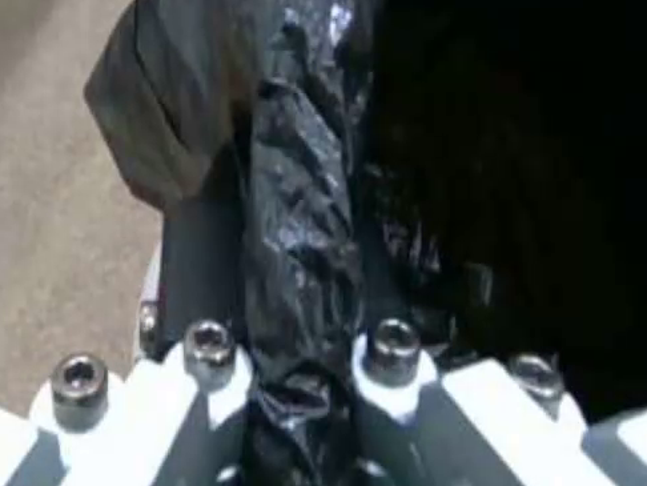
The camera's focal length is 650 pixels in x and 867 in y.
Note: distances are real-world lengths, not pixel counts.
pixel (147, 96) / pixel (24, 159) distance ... 41.7 cm
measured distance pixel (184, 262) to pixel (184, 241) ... 0.4 cm
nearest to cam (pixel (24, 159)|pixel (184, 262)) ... pixel (184, 262)
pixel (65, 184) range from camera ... 51.0 cm
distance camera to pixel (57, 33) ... 56.4 cm
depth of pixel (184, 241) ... 11.4 cm
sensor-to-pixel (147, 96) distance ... 15.0 cm
